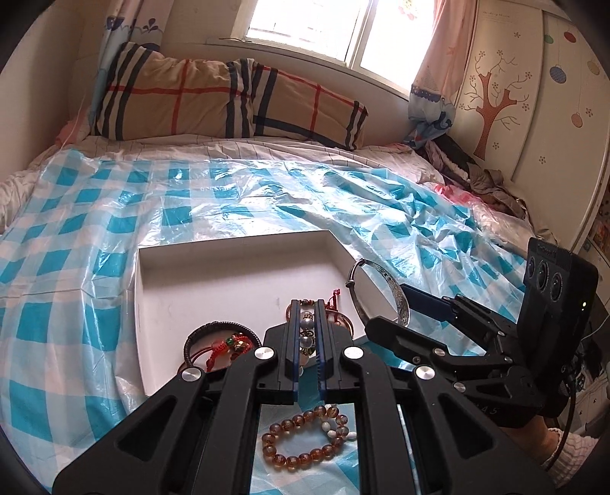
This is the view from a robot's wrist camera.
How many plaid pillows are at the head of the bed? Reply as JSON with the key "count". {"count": 2}
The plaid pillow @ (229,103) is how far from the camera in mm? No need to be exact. 713
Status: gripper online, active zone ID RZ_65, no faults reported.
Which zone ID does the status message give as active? RZ_65
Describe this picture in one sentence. A black gripper reaches over a bed covered with a blue and white checked plastic sheet, where bracelets lie in and near a shallow white box, while another gripper on the right holds a silver-coloured bangle.
